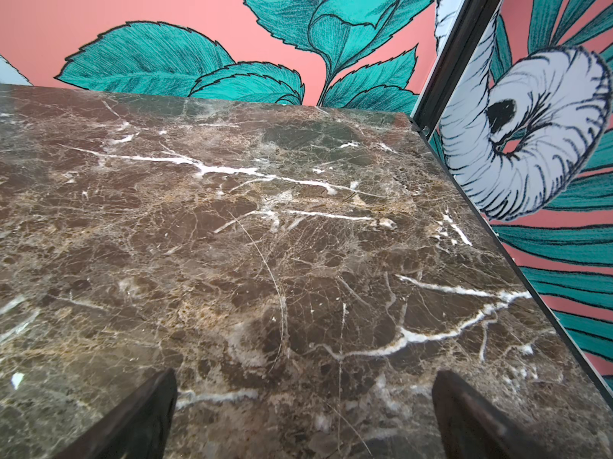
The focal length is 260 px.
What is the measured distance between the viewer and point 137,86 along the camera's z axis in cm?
37.2

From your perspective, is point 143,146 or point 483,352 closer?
point 483,352

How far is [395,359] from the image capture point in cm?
17.2

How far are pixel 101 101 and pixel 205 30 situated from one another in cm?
15.4

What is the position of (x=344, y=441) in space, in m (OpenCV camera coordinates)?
(0.021, 0.110, 0.139)

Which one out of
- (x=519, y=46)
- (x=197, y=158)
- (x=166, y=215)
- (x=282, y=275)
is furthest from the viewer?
(x=519, y=46)

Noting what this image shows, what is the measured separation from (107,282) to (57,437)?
8.3 cm

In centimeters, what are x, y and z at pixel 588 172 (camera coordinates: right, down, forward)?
(26.2, -5.0, 24.6)

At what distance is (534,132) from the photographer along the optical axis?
0.964 feet

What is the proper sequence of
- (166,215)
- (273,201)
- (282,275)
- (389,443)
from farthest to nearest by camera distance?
(273,201) > (166,215) > (282,275) > (389,443)

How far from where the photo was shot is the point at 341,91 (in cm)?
41.9

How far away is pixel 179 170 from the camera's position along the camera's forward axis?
0.847 feet

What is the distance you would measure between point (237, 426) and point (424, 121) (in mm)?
481

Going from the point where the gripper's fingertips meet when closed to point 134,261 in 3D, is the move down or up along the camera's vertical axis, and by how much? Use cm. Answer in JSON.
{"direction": "up", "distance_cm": 3.1}

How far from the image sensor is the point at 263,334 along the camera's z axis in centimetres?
17.0

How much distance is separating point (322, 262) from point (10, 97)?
399mm

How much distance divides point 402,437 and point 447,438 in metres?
0.08

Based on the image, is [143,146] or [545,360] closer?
[545,360]

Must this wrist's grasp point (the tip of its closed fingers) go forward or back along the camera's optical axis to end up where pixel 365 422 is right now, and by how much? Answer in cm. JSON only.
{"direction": "forward", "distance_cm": 5.4}

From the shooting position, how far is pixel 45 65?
340mm

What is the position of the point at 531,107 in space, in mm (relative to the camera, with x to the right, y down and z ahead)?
(251, -128, 296)

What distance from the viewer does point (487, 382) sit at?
0.17 meters

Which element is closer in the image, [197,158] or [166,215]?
[166,215]

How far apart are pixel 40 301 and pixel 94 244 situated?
0.05 meters

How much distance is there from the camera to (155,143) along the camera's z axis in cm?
28.0

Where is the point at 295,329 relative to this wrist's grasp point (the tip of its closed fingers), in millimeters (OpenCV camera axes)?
(-5, 11, 82)

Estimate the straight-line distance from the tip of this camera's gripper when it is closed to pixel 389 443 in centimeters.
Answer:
9.1
